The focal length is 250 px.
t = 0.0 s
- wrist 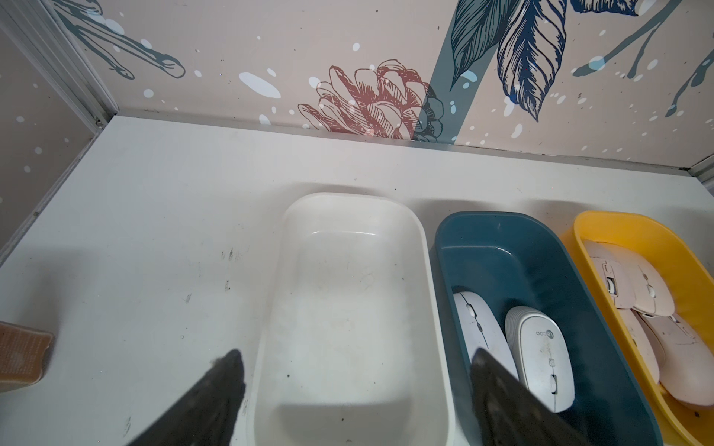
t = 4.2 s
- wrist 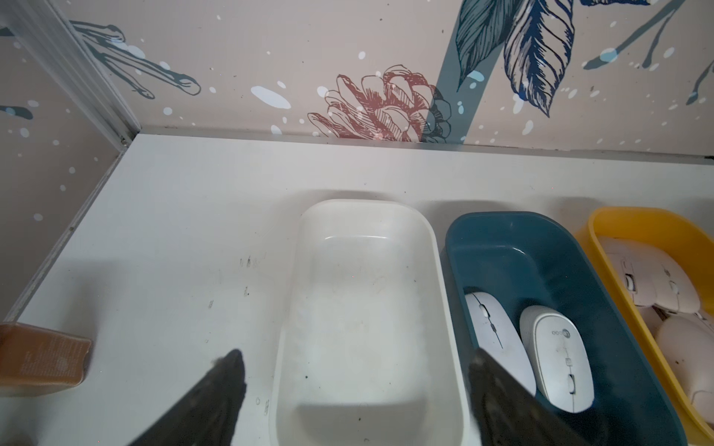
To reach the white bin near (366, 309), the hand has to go right.
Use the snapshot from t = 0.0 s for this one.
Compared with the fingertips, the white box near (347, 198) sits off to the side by 0.9cm left.
